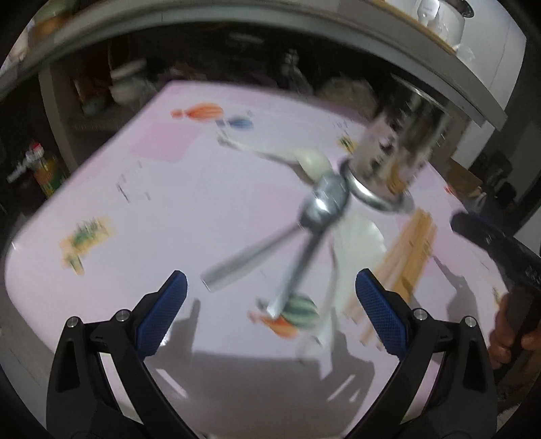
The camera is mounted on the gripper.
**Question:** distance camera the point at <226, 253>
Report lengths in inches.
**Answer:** 7 inches

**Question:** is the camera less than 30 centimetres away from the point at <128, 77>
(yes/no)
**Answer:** no

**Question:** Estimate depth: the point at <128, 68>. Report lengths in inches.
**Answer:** 19 inches

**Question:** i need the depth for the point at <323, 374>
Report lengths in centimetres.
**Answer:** 12 centimetres

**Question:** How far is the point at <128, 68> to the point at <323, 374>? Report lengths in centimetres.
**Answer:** 93 centimetres

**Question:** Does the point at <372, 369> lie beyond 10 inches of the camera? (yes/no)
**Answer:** no

